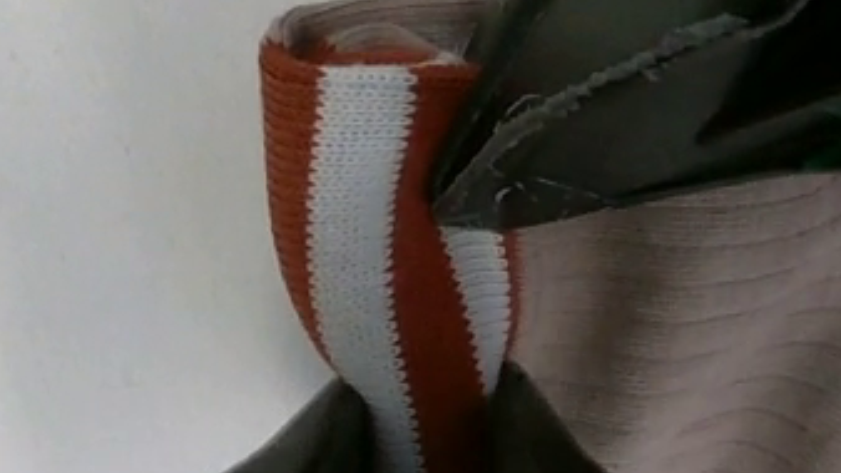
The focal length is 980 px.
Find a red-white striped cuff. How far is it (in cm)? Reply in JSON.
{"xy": [401, 299], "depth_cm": 12.2}
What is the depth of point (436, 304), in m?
0.123
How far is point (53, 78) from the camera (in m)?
0.131
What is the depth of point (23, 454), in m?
0.153
